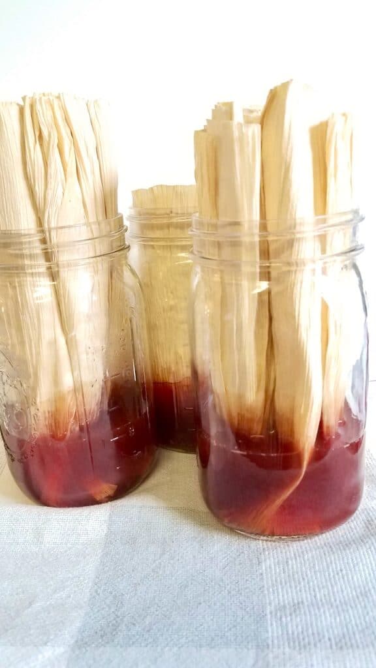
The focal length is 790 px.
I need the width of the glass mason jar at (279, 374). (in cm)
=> 9.6
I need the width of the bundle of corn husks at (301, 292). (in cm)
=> 8.1
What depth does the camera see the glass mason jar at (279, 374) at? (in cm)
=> 43.2
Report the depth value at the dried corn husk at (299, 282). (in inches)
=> 16.5
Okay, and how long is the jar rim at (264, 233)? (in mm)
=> 92
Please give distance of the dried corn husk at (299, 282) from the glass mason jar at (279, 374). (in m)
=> 0.052
